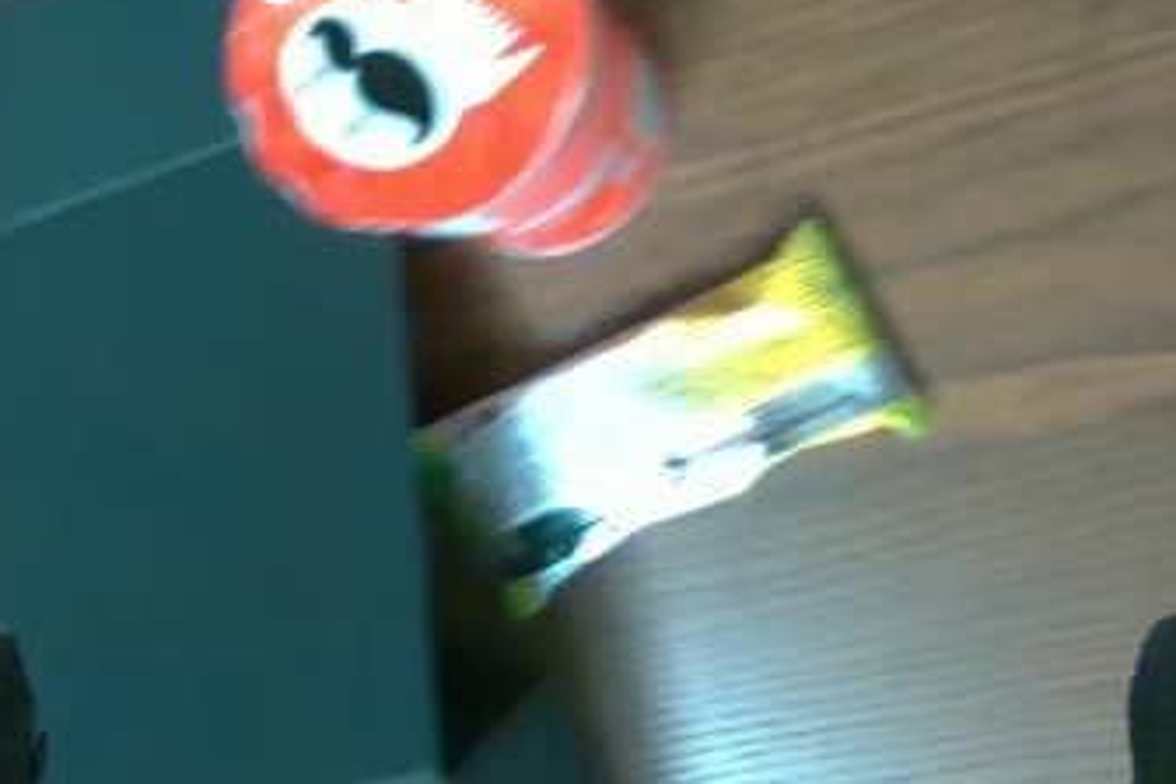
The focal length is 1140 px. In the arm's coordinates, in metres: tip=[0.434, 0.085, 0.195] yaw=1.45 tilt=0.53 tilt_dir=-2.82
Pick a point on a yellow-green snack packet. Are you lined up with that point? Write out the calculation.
Yellow-green snack packet: pixel (638, 435)
Spot straight below the gripper: (753, 475)
Offset right in the picture ~ -0.027 m
Offset up in the picture ~ 0.009 m
Picture right, in the arm's axes = (cos(yaw), sin(yaw)) = (cos(1.45), sin(1.45)) = (0.121, 0.993)
Picture up, in the arm's axes = (-sin(yaw), cos(yaw)) = (-0.993, 0.121)
Move = offset right * picture right + offset up * picture up = -0.027 * (0.121, 0.993) + 0.009 * (-0.993, 0.121) = (-0.012, -0.026) m
Goal = tip + move = (0.434, 0.085) + (-0.012, -0.026) = (0.422, 0.059) m
Distance to move = sqrt((-0.012)**2 + (-0.026)**2) = 0.029 m
Lined up (within 0.02 m)? 0.029 >= 0.02, so no
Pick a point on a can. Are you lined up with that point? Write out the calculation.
Can: pixel (439, 75)
Spot straight below the gripper: (753, 475)
Offset right in the picture ~ -0.051 m
Offset up in the picture ~ 0.081 m
Picture right, in the arm's axes = (cos(yaw), sin(yaw)) = (cos(1.45), sin(1.45)) = (0.121, 0.993)
Picture up, in the arm's axes = (-sin(yaw), cos(yaw)) = (-0.993, 0.121)
Move = offset right * picture right + offset up * picture up = -0.051 * (0.121, 0.993) + 0.081 * (-0.993, 0.121) = (-0.087, -0.041) m
Goal = tip + move = (0.434, 0.085) + (-0.087, -0.041) = (0.347, 0.044) m
Distance to move = sqrt((-0.087)**2 + (-0.041)**2) = 0.096 m
Lined up (within 0.02 m)? 0.096 >= 0.02, so no
